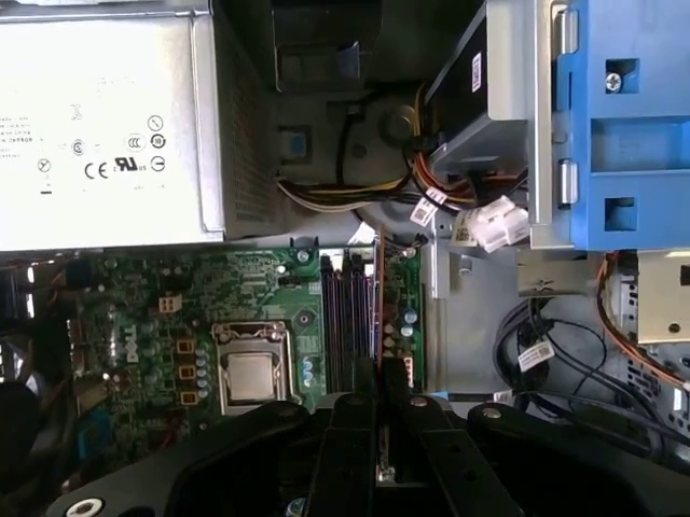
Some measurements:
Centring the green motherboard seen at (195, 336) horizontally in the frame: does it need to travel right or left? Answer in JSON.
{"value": "right"}
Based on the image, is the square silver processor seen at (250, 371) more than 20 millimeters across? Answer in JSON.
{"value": true}
